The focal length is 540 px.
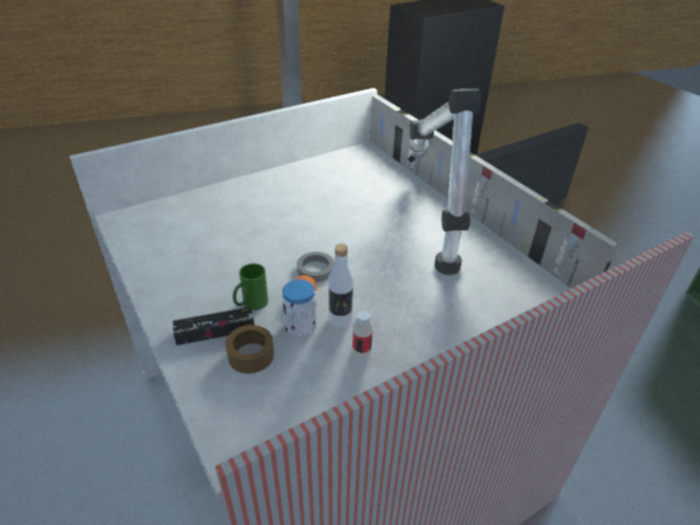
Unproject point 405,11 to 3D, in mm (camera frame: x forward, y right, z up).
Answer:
(2514, 256, 1165)

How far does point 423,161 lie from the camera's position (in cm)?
188.2

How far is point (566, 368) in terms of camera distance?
119.1 centimetres

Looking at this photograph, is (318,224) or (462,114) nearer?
(462,114)

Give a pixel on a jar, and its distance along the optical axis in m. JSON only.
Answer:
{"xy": [299, 307], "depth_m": 1.261}

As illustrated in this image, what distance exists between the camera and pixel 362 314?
1230 millimetres

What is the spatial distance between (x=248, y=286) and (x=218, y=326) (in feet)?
0.407

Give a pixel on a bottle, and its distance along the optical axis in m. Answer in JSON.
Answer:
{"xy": [362, 335], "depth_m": 1.235}

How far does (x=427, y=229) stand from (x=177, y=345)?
821mm

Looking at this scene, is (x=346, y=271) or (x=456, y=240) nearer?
(x=346, y=271)

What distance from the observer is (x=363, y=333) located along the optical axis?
1.232 meters

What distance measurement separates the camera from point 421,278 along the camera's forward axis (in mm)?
1510

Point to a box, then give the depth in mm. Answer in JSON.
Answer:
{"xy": [210, 325], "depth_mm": 1300}

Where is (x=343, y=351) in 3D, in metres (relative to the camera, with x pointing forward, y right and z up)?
(1.296, -0.014, -0.213)

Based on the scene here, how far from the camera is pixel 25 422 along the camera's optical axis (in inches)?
80.65

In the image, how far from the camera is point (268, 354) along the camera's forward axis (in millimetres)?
1238

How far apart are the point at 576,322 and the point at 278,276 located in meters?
0.783

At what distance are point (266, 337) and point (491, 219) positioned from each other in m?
0.818

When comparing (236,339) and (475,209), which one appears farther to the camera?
(475,209)

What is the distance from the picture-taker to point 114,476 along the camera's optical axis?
1.890 meters
